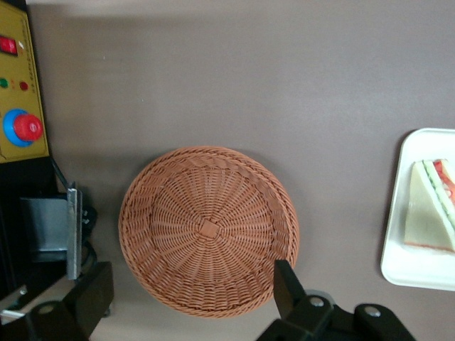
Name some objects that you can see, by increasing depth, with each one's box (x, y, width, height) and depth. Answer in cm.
sandwich: [405, 159, 50, 93]; 39.6 cm
yellow control box: [0, 1, 49, 162]; 41.4 cm
white rectangular plate: [381, 129, 74, 162]; 47.0 cm
round wicker basket: [119, 146, 180, 172]; 47.9 cm

